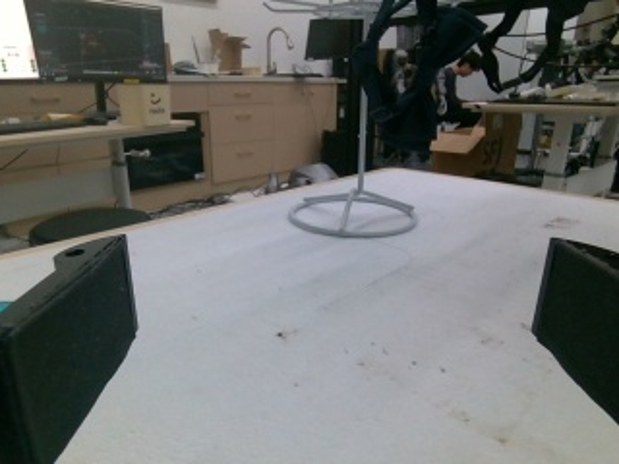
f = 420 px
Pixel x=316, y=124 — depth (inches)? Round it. about 134 in
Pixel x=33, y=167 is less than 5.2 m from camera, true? yes
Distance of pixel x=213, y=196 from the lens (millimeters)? about 2959 mm
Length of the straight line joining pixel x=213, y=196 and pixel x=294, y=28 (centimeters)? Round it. about 150 cm
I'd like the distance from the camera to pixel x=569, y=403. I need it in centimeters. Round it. about 19 cm
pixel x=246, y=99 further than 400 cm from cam no
